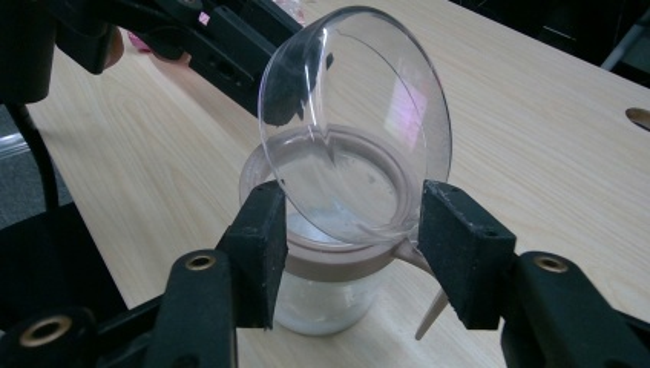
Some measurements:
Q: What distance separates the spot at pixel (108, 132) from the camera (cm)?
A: 28.5 centimeters
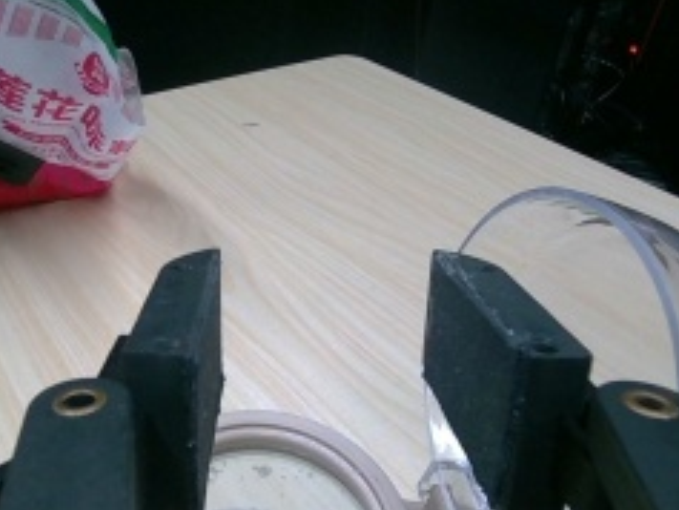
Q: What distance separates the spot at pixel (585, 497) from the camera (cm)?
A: 7.2 centimeters
